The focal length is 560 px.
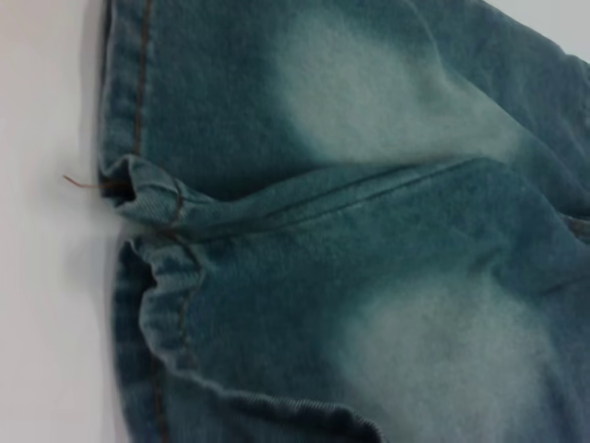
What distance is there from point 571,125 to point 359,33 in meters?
0.23

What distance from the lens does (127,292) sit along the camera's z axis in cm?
19.2

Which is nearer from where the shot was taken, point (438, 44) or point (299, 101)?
point (299, 101)

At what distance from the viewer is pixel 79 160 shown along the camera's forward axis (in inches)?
7.79

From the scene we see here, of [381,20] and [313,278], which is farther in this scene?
[381,20]

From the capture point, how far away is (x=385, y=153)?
300 mm

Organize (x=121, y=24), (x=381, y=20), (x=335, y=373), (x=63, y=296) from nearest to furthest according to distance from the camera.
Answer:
(x=63, y=296), (x=121, y=24), (x=335, y=373), (x=381, y=20)

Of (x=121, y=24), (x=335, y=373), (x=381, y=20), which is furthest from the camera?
(x=381, y=20)

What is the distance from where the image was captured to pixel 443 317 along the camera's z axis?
0.971ft

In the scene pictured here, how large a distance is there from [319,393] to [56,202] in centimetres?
12.9

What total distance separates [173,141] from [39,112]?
0.05 meters

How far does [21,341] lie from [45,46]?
0.10 metres

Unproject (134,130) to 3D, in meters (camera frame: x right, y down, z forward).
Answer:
(-0.058, -0.035, 0.210)

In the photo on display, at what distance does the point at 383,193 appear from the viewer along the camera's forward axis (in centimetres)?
27.0

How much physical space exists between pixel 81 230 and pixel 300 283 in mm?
90

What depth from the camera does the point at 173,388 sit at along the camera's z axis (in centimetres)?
19.7

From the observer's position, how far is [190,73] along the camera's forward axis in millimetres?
232

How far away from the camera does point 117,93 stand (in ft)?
0.68

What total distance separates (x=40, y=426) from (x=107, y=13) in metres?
0.15

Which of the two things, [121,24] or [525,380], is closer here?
[121,24]

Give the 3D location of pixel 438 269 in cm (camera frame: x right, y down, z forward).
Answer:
(7.8, 2.3, 29.4)

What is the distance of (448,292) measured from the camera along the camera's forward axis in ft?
0.99

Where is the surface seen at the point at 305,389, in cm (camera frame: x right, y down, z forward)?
(0.7, 6.8, 23.3)
